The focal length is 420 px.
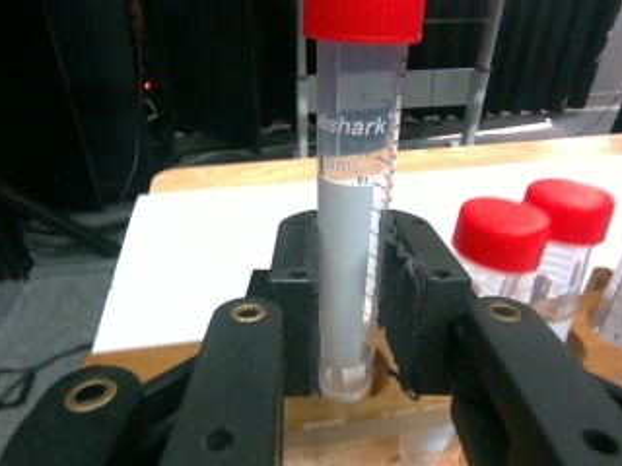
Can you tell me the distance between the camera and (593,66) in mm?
2287

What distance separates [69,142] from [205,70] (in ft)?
2.239

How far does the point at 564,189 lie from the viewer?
0.360ft

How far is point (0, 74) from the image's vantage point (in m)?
1.071

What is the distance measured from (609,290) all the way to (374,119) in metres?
0.107

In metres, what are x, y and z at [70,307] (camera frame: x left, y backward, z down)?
(0.663, -1.160, 0.207)

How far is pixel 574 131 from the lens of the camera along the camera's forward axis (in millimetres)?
2224

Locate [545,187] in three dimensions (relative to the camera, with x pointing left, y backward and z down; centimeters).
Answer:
(-6.1, -11.0, -1.2)

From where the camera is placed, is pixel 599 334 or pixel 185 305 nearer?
pixel 599 334

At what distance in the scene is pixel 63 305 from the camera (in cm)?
116.4

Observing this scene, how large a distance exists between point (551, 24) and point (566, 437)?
2.624m

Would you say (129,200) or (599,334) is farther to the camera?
(129,200)

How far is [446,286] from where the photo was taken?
73mm

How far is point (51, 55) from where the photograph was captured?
1.074 metres

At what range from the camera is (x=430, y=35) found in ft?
6.604

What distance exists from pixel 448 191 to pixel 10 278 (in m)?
1.331

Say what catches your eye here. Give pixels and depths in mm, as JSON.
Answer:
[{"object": "red-capped tube", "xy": [352, 195], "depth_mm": 78}]

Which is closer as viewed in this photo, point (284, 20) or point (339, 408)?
point (339, 408)
